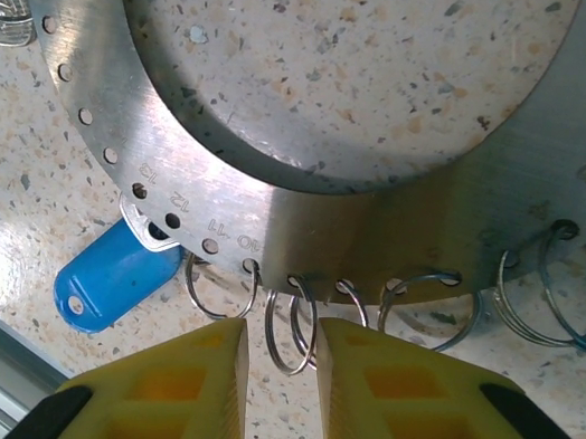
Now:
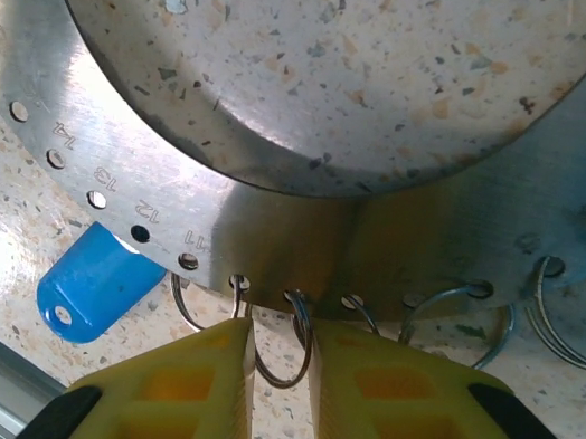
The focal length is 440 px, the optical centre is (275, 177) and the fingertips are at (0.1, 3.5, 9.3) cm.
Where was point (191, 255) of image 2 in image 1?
[213, 240]
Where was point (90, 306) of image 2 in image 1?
[103, 298]
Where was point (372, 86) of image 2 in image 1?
[359, 105]
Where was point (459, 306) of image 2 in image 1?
[432, 293]
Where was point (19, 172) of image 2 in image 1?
[52, 176]
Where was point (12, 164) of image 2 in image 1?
[47, 169]
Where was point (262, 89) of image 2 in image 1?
[268, 107]
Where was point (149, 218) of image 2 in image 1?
[180, 207]
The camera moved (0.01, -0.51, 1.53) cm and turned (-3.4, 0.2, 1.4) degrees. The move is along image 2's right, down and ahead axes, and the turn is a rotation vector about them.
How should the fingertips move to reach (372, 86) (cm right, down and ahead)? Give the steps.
Same point in image 1: (359, 105)
Lens distortion: small
Corrected for the turn = (359, 105) rotated by (3.4, -0.2, -1.4) degrees = (356, 76)
Parallax in x = 356 − 372 = -16 px
Pixels from centre = 356 − 275 = 81 px
Depth = (focal length × move right − pixels from centre × move ahead) / parallax = (440 × 0.01 − 81 × 1.53) / (-16) = (4.4 − 123.93) / (-16) = -119.53 / (-16) = 7.5 cm
Right of the camera = (x − centre x) × depth / focal length = (372 − 275) × 7.5 / 440 = 1.7 cm
Down from the camera = (y − centre y) × depth / focal length = (86 − 177) × 7.5 / 440 = -1.6 cm
Offset = (right, down, depth) − fingertips = (1.7, -1.6, 7.5) − (0.1, 3.5, 9.3) = (1.6, -5.1, -1.8) cm
Between the fingers? no
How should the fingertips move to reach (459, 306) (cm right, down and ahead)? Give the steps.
Same point in image 1: (432, 293)
Lens distortion: small
Corrected for the turn = (432, 293) rotated by (3.4, -0.2, -1.4) degrees = (431, 262)
Parallax in y = 262 − 306 = -44 px
Pixels from centre = 262 − 177 = 85 px
Depth = (focal length × move down − pixels from centre × move ahead) / parallax = (440 × (-0.51) − 85 × 1.53) / (-44) = (-224.4 − 130.05) / (-44) = -354.45 / (-44) = 8.1 cm
Right of the camera = (x − centre x) × depth / focal length = (459 − 275) × 8.1 / 440 = 3.4 cm
Down from the camera = (y − centre y) × depth / focal length = (306 − 177) × 8.1 / 440 = 2.4 cm
Offset = (right, down, depth) − fingertips = (3.4, 2.4, 8.1) − (0.1, 3.5, 9.3) = (3.3, -1.1, -1.2) cm
Between the fingers? maybe
